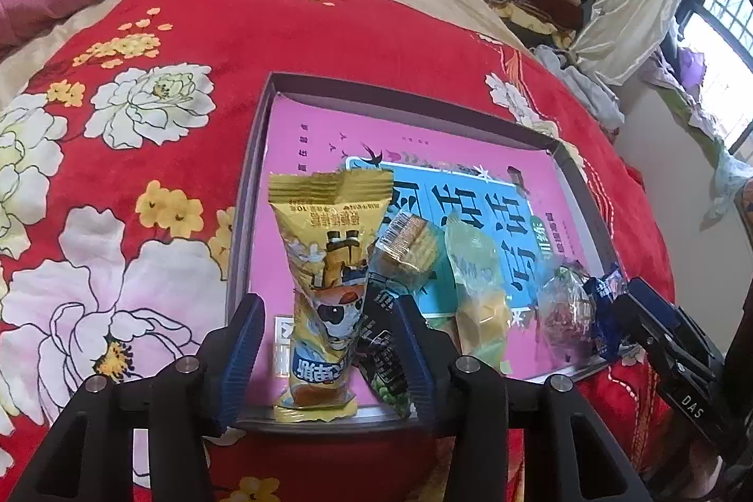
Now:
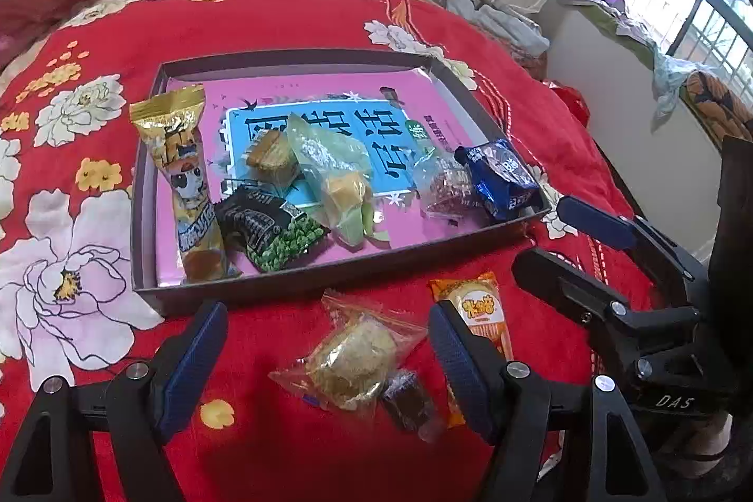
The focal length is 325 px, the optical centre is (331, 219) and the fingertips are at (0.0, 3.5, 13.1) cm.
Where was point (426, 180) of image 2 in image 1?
[551, 305]
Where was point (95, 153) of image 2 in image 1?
[168, 176]
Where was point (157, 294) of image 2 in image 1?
[251, 430]
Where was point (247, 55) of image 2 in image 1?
[372, 89]
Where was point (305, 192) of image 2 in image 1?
[434, 298]
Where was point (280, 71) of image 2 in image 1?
[408, 120]
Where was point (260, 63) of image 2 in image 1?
[387, 103]
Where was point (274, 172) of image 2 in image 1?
[416, 276]
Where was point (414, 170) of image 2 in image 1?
[539, 286]
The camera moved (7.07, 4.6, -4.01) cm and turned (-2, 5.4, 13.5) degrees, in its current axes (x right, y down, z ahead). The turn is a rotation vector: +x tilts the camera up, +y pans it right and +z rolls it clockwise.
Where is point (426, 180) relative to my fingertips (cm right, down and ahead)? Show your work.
Match in image 1: (551, 305)
Lens distortion: too large to triangulate
Depth ≈ 23.1 cm
Right of the camera ≈ 7.0 cm
Down from the camera ≈ -2.9 cm
From the fingertips = (right, down, depth) − fingertips = (7.0, -2.9, 23.1) − (0.0, 3.5, 13.1) = (7.0, -6.4, 10.0) cm
Between the fingers? no
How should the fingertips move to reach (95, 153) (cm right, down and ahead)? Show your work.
Match in image 1: (168, 176)
Lens distortion: too large to triangulate
Depth ≈ 20.4 cm
Right of the camera ≈ -18.7 cm
Down from the camera ≈ -5.2 cm
From the fingertips = (right, down, depth) − fingertips = (-18.7, -5.2, 20.4) − (0.0, 3.5, 13.1) = (-18.7, -8.7, 7.3) cm
Between the fingers? no
